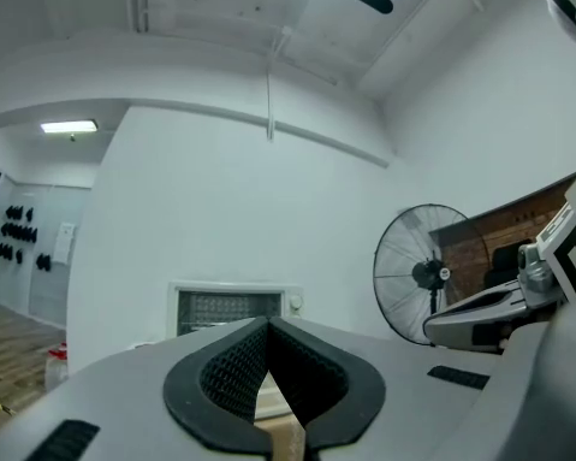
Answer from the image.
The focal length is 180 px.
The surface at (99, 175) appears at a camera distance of 65 centimetres.
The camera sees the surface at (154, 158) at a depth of 81 centimetres.
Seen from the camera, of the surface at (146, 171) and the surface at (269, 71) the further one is the surface at (269, 71).
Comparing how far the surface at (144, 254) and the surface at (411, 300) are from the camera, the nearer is the surface at (144, 254).
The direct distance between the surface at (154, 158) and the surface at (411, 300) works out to 162 centimetres.
